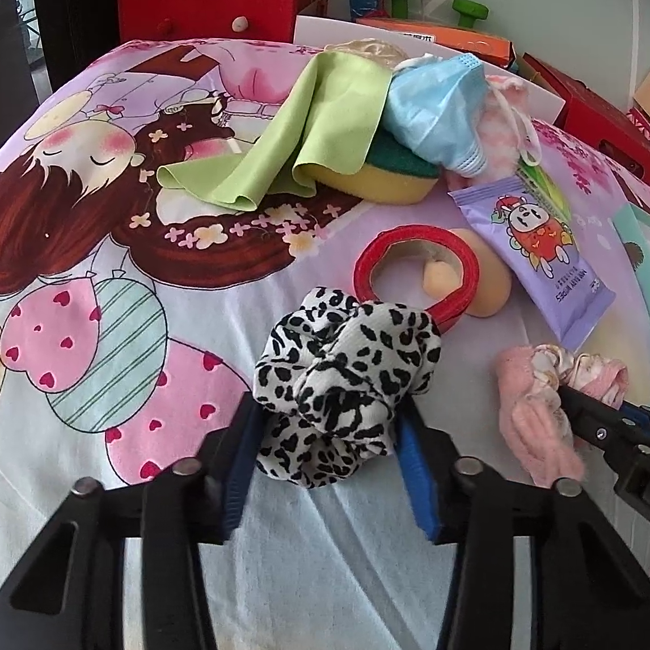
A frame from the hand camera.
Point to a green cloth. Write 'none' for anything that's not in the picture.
(280, 144)
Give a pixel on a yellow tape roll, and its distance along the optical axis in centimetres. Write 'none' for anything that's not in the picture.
none
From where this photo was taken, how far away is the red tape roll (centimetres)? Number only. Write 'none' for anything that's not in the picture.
17.3
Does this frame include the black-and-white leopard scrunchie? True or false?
true
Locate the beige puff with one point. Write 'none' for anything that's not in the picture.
(489, 279)
